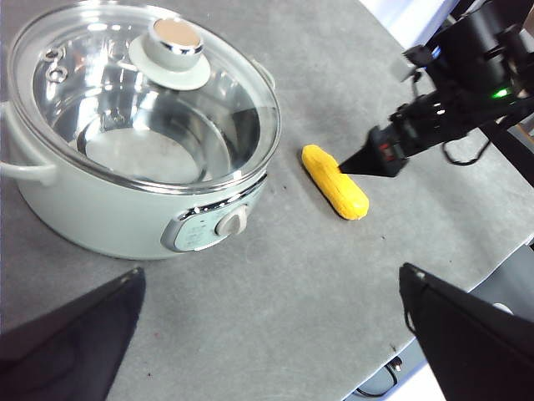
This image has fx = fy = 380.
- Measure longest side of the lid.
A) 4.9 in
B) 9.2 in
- B) 9.2 in
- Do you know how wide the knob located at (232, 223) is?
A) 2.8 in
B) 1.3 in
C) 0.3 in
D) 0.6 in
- B) 1.3 in
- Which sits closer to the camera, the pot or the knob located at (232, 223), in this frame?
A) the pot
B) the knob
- B) the knob
